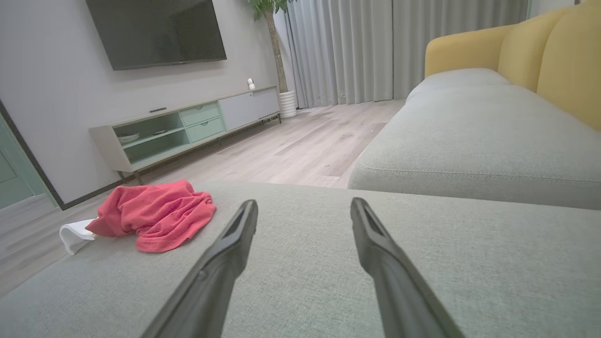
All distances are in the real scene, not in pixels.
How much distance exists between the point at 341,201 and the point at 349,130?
1.977m

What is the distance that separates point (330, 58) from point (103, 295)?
3.973 metres

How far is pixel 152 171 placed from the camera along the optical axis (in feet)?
7.060

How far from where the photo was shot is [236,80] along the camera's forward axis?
2.947 metres

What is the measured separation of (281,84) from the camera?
3.393 m

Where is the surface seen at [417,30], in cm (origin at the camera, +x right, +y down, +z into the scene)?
(149.3, -201.7, 289.0)

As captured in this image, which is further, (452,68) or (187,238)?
(452,68)

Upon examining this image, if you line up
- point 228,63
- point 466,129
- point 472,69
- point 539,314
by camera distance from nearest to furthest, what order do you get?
1. point 539,314
2. point 466,129
3. point 472,69
4. point 228,63

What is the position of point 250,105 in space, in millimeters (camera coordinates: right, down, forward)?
(-588, -957, 2675)

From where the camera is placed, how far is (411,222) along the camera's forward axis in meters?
0.285

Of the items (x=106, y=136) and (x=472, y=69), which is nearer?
(x=106, y=136)

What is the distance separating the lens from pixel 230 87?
2.879 metres

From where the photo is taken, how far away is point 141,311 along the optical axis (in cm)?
24.0

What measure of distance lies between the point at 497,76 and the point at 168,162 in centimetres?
280.8

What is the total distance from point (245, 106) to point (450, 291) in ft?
8.958

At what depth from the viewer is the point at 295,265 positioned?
0.825 ft

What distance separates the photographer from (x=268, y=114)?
297.6cm

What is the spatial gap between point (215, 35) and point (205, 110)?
3.258ft

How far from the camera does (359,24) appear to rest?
3.155 meters

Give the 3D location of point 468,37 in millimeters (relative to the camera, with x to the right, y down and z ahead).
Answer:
(1549, -1387, 2060)

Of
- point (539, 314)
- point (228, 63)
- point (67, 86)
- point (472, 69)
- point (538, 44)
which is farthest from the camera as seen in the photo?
point (228, 63)

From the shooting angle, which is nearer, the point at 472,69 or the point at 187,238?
the point at 187,238

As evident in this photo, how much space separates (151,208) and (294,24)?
161.86 inches
